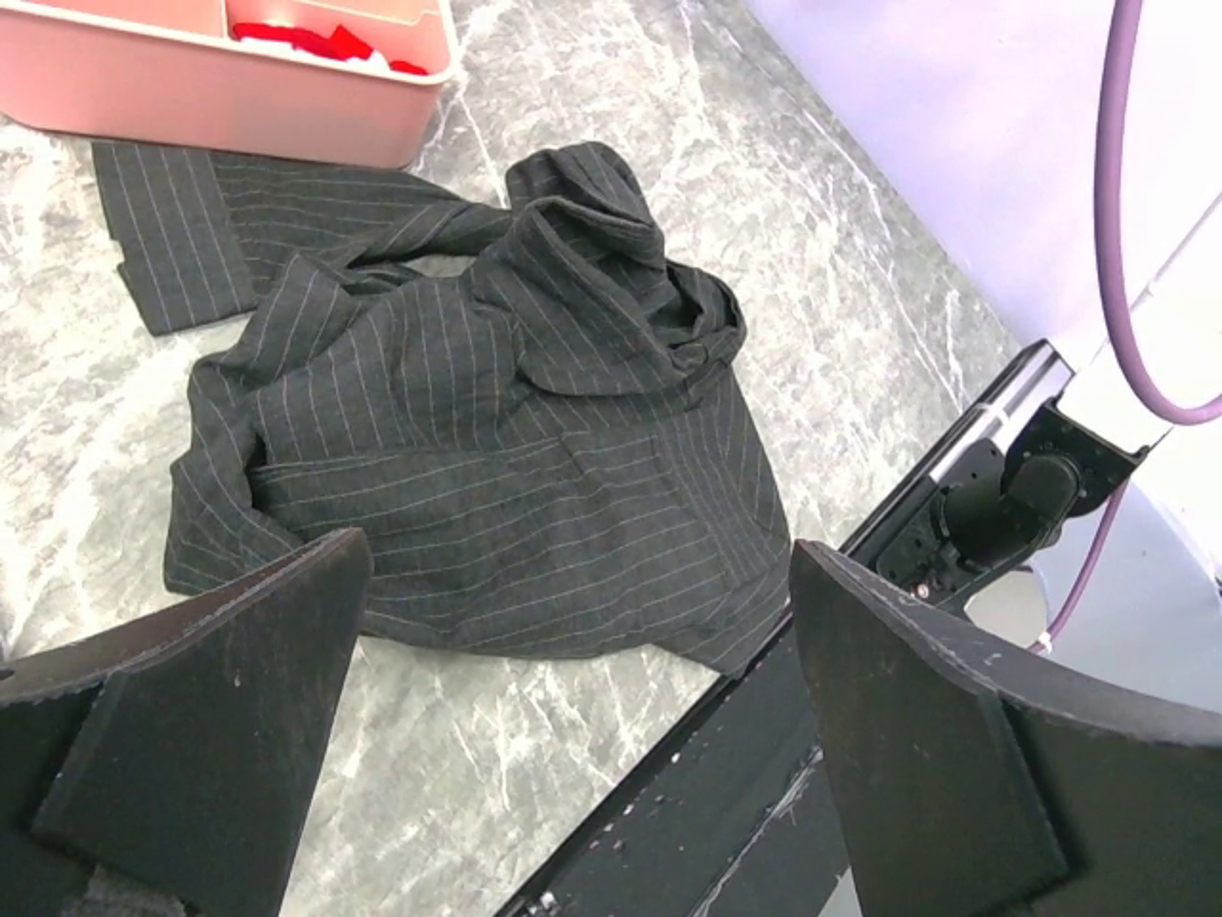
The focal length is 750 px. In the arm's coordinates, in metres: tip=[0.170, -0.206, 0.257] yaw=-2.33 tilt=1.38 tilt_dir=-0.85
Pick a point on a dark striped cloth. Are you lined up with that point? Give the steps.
Dark striped cloth: pixel (527, 425)
Where the gripper would land if it went straight down: (369, 716)
Gap right in the image ≈ 0.055 m
Gap up in the image ≈ 0.154 m
Image right, in the arm's axes = (cos(yaw), sin(yaw)) = (cos(-2.33), sin(-2.33)) = (-0.688, -0.725)
Image up, in the arm's axes = (-sin(yaw), cos(yaw)) = (0.725, -0.688)
Move = gap right × image right + gap up × image up = 0.055 × (-0.688, -0.725) + 0.154 × (0.725, -0.688) = (0.074, -0.146) m
Goal = tip + move = (0.170, -0.206) + (0.074, -0.146) = (0.244, -0.352) m
Length of the move = √(0.074² + (-0.146)²) = 0.164 m
Lined up (within 0.02 m)? 0.164 ≥ 0.02, so no
